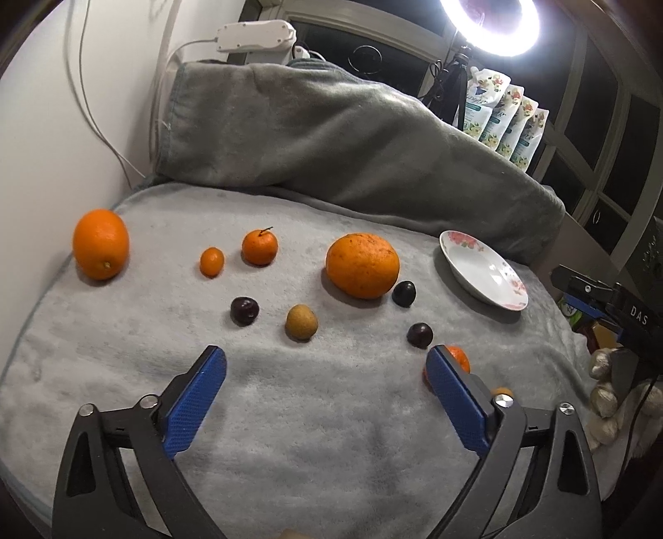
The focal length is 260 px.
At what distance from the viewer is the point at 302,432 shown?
0.141 m

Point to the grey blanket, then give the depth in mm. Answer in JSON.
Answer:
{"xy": [289, 435], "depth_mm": 137}

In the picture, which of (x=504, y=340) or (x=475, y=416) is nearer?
(x=475, y=416)

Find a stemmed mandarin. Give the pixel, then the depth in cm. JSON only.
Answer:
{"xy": [259, 247], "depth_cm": 24.2}

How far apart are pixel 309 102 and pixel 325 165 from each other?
9.7 cm

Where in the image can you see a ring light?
[490,25]

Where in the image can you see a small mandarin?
(458,357)

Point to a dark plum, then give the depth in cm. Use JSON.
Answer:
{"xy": [419, 335], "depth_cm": 22.0}

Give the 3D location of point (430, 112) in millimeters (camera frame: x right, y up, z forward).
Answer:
(160, 250, 311)

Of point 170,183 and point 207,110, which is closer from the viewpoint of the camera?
point 207,110

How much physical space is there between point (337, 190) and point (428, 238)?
174 mm

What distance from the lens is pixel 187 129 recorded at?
0.274 m

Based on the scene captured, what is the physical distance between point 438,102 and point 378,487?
54.5cm

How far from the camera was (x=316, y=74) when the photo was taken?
0.841 feet

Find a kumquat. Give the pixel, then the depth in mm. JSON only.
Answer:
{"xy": [212, 262], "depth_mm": 218}

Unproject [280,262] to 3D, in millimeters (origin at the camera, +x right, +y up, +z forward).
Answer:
(-48, 14, 266)

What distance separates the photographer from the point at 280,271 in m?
0.254

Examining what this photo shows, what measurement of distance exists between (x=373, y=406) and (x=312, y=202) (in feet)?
1.002

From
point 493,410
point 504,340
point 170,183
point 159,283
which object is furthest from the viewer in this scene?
point 170,183

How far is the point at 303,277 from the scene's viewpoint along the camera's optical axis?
0.257m

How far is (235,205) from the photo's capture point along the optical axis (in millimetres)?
322

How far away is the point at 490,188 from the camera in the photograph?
1.225 feet

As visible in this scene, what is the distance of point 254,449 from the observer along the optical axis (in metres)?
0.123
